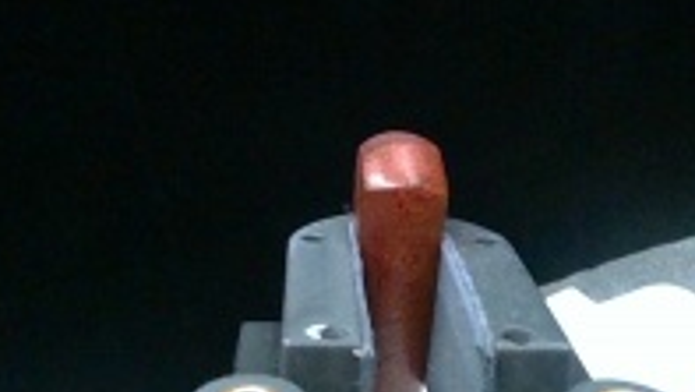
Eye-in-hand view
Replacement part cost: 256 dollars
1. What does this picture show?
It shows a grey gripper with a smooth reddish-brown piece between its sides, with a mostly black background and a bright white patch at the lower right.
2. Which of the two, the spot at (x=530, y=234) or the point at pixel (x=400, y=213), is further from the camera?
I'd go with the spot at (x=530, y=234).
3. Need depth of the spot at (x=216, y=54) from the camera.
The camera is 99 cm from the spot at (x=216, y=54).
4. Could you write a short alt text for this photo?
A reddish-brown, rounded object sits upright between grey gripper parts against a dark background.
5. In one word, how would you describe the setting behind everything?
Dark
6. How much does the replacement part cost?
The replacement part costs 256 dollars.
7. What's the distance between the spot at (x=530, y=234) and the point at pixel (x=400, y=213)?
Somewhere around 128 cm.
